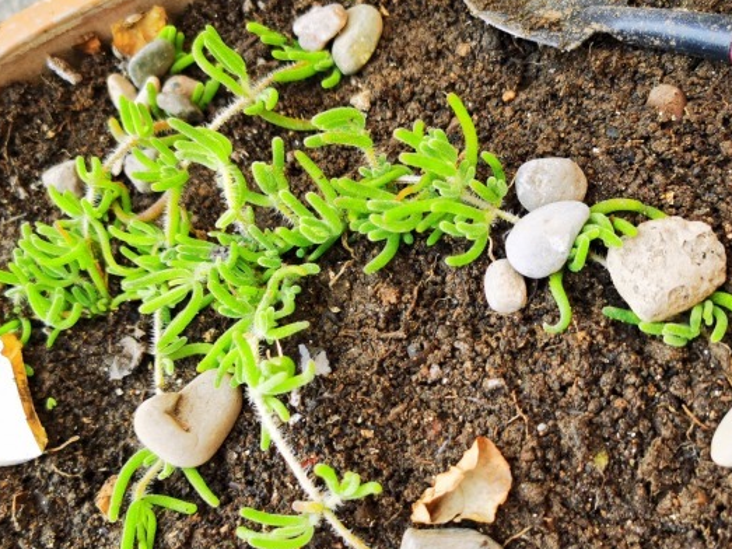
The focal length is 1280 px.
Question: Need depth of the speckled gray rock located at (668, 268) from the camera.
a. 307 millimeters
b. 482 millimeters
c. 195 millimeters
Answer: a

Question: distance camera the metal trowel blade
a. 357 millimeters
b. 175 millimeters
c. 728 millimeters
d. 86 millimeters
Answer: a

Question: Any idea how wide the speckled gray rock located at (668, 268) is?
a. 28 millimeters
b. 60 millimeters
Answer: a

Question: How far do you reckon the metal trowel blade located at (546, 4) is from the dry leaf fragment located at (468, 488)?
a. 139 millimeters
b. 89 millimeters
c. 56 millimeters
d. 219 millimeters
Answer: a

